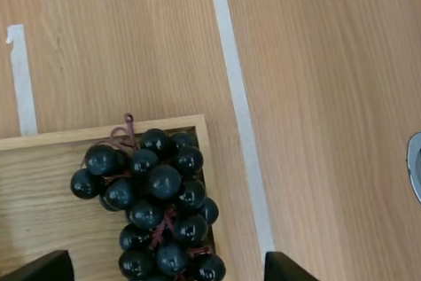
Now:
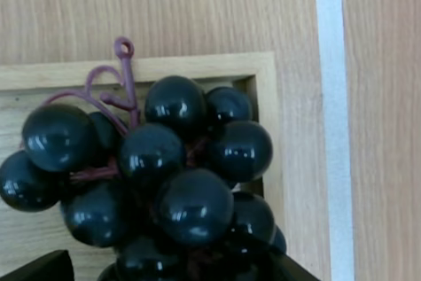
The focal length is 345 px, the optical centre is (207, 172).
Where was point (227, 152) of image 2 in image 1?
[180, 161]
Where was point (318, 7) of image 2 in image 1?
[231, 89]
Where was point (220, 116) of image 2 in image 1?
[177, 146]
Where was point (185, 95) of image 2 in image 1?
[159, 137]
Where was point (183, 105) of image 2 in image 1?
[158, 141]
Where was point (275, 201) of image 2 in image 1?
[212, 190]
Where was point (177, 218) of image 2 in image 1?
[155, 185]
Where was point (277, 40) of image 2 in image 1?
[210, 107]
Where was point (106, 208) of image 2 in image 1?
[125, 188]
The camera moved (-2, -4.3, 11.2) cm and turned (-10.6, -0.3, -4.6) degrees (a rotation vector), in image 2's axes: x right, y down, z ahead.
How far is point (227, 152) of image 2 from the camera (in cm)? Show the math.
Match in image 1: (180, 161)
Lens distortion: small
With the camera's turn undone = (180, 161) rotated by (10.6, 0.3, 4.6) degrees = (185, 94)
Parallax in y = 94 - 152 = -58 px
Pixels from centre = 94 - 172 = -78 px
Depth = (focal length * move down - pixels from centre * move ahead) / parallax = (345 * (-4.3) - (-78) * 11.2) / (-58) = (-1483.5 - (-873.6)) / (-58) = -609.9 / (-58) = 10.5 cm
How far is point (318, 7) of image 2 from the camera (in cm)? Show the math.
Match in image 1: (231, 89)
Lens distortion: small
With the camera's turn undone = (231, 89) rotated by (10.6, 0.3, 4.6) degrees = (244, 20)
Parallax in x = 244 - 318 = -74 px
Pixels from centre = 244 - 207 = 37 px
Depth = (focal length * move right - pixels from centre * move ahead) / parallax = (345 * (-2) - 37 * 11.2) / (-74) = (-690 - 414.4) / (-74) = -1104.4 / (-74) = 14.9 cm
